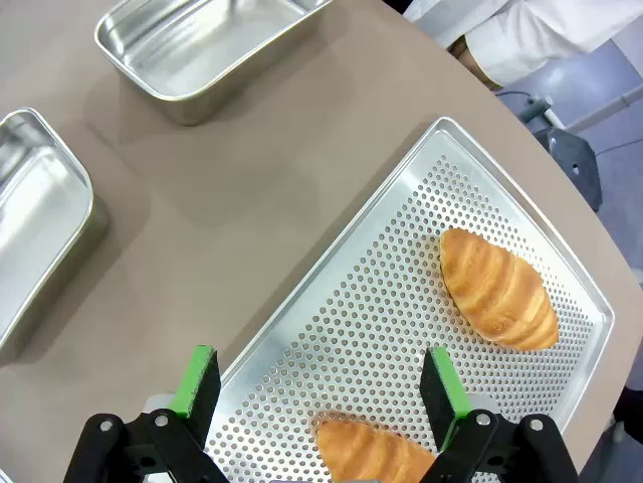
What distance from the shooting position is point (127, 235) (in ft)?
0.804

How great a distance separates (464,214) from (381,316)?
11.7 cm

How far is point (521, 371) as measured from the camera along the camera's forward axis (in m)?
0.290

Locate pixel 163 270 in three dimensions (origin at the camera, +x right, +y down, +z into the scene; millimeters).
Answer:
(-115, 16, 247)

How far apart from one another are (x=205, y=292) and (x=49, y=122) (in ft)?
0.690

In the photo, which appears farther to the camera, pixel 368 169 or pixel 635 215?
pixel 635 215

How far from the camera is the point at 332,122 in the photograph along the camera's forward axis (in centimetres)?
29.0

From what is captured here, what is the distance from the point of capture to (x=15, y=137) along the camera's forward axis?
19.9 cm

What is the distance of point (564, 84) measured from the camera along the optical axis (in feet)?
5.245

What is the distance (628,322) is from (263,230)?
44.8 centimetres

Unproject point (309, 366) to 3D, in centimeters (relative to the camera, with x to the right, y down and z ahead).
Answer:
(-0.9, 8.6, 25.6)

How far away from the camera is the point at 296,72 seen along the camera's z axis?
291 mm

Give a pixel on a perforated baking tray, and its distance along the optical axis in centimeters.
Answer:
(382, 303), 27.4 centimeters

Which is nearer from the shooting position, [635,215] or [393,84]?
[393,84]

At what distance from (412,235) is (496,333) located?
10.4 cm

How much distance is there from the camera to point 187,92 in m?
0.267

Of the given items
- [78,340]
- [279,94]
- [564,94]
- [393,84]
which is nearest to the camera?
[78,340]

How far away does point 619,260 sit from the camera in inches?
13.55
